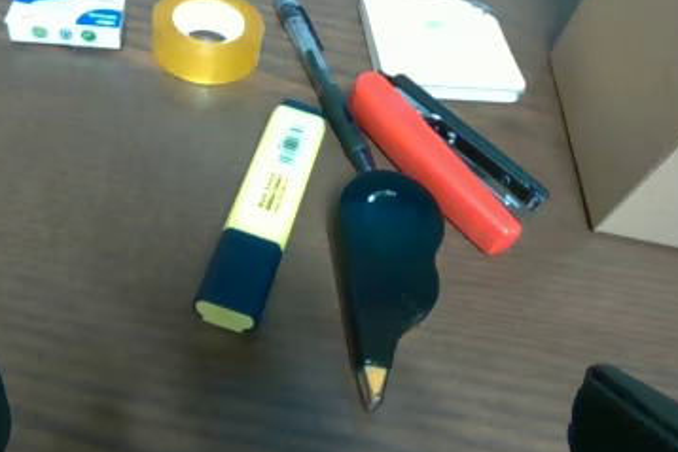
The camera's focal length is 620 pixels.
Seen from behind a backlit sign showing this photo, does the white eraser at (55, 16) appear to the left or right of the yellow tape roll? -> right
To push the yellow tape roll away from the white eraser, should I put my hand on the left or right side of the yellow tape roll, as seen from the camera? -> left
